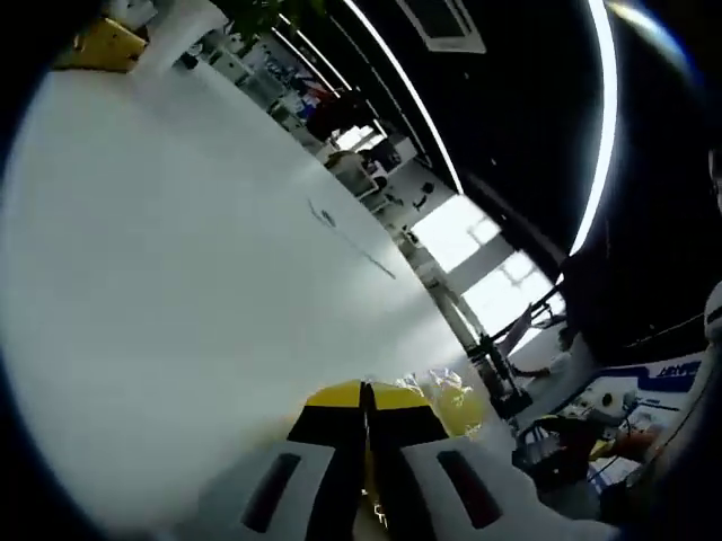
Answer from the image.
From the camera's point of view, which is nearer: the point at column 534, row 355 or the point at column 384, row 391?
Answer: The point at column 384, row 391.
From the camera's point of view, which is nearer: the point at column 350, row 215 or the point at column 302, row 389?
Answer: The point at column 302, row 389.
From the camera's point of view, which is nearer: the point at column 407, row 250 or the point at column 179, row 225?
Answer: The point at column 179, row 225.
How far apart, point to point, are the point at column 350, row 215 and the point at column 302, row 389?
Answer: 561 mm.
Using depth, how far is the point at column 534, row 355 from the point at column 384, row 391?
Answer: 5050 mm.
